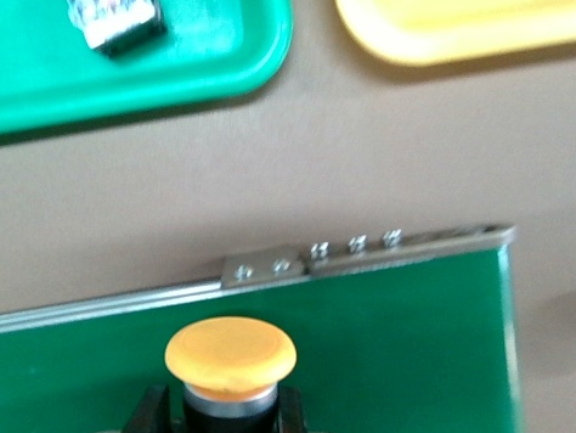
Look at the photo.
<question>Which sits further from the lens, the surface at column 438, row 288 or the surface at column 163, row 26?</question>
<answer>The surface at column 163, row 26.</answer>
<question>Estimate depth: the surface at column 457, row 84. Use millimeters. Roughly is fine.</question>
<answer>Around 243mm.</answer>
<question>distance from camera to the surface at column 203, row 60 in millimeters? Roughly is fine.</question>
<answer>Around 232mm.</answer>
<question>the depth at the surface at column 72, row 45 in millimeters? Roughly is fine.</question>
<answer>Around 230mm.</answer>
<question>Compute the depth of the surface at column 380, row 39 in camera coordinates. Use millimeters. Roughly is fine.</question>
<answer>Around 211mm.</answer>
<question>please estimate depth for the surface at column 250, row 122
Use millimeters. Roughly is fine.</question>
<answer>Around 239mm.</answer>
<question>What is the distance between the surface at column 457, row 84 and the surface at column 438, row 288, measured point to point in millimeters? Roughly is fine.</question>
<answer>Around 114mm.</answer>
